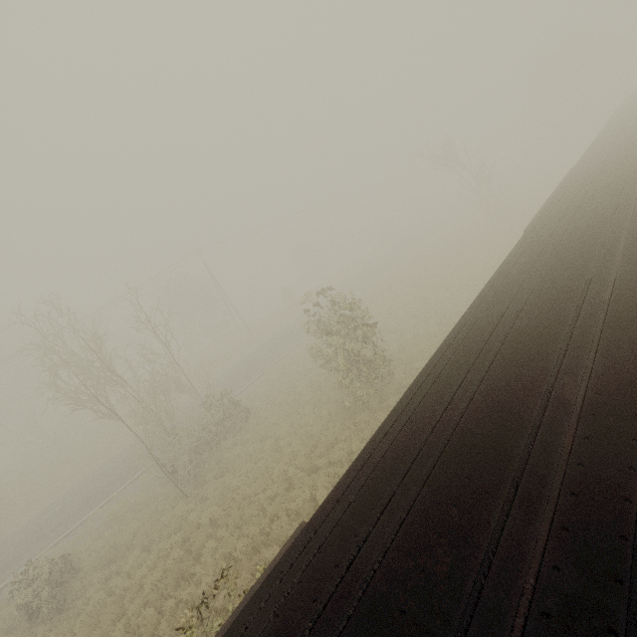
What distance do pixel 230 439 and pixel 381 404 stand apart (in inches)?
348

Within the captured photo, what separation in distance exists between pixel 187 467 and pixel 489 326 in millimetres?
14932

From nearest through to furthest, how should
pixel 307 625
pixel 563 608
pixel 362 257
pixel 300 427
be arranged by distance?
pixel 563 608 < pixel 307 625 < pixel 300 427 < pixel 362 257

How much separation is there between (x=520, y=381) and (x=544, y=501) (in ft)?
5.40

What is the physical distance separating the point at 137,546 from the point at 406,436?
15391 mm

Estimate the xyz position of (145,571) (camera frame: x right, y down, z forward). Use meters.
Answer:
(-6.59, 9.67, 12.16)

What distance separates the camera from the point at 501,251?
2394 cm

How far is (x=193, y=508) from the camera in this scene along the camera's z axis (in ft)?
48.0

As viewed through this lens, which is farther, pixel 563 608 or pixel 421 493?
pixel 421 493

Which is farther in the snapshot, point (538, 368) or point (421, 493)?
point (538, 368)

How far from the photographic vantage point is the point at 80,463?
92.0 ft

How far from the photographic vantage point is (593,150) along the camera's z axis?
14477 millimetres

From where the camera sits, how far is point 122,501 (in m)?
17.6

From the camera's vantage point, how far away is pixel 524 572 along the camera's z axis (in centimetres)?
245

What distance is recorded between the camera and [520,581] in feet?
7.92

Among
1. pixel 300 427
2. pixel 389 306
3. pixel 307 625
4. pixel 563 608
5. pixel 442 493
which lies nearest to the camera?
pixel 563 608

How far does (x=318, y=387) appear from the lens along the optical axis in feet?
62.1

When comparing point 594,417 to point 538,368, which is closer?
point 594,417

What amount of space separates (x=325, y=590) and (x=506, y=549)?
1.69 metres

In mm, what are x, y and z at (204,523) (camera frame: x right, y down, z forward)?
(-4724, 8479, 13203)

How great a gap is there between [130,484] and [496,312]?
892 inches

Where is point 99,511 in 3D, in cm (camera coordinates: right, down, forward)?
(-1274, 1118, 1848)
